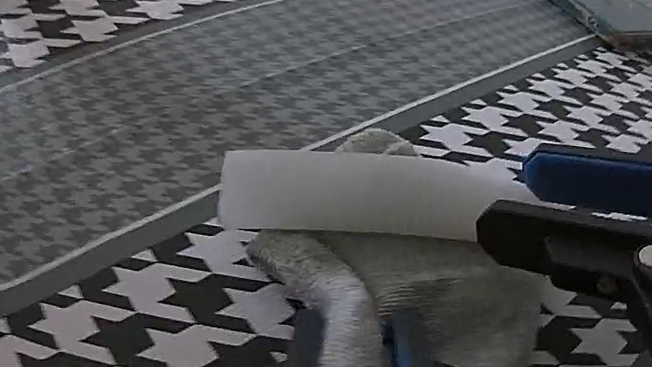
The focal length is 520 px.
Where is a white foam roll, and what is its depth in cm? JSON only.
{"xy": [269, 188], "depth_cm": 13.3}
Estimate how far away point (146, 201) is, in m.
0.153
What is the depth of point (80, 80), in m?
0.192
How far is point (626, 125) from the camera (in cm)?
22.1
